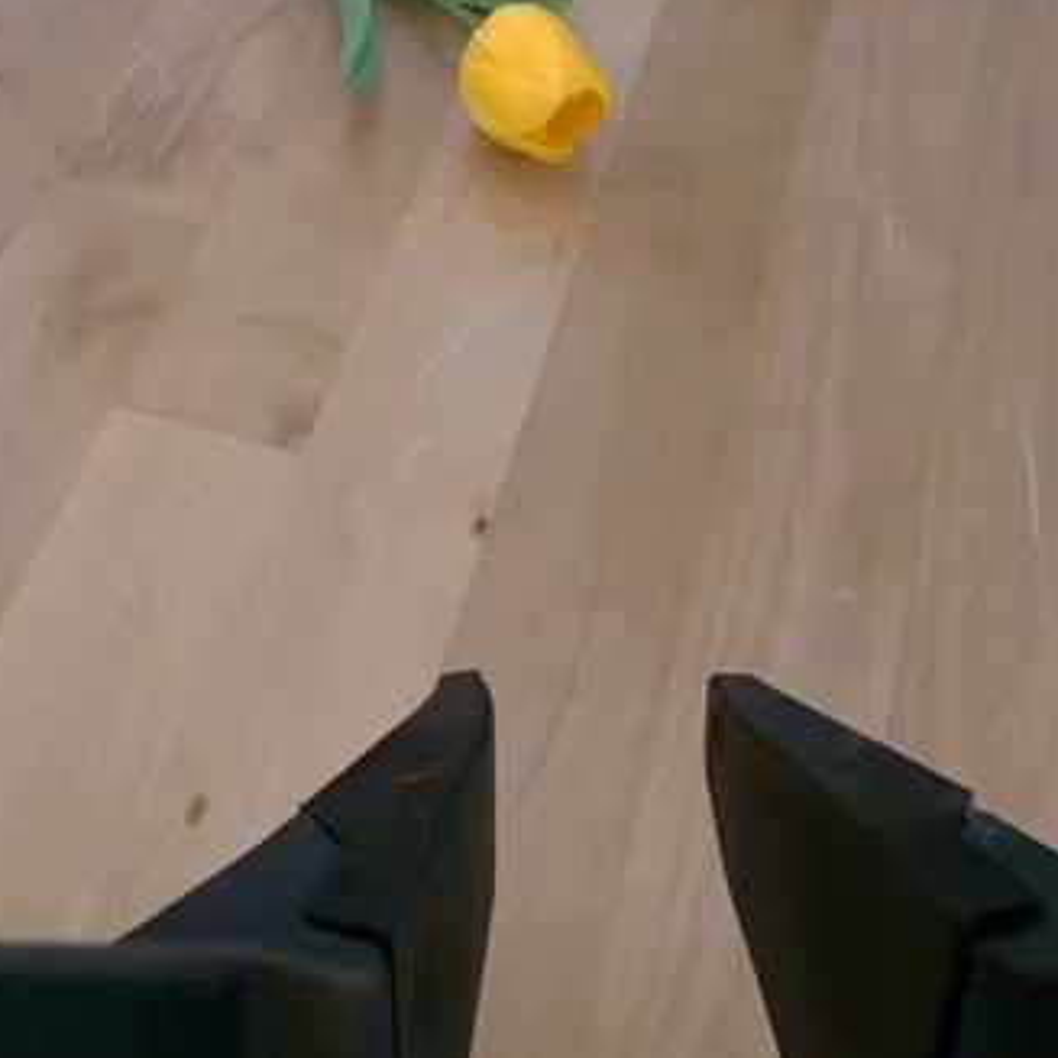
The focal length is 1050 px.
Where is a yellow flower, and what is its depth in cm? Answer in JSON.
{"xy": [535, 92], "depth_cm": 25.1}
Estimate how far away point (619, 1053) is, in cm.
19.6
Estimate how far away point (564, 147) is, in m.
0.265
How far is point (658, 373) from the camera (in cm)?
25.7
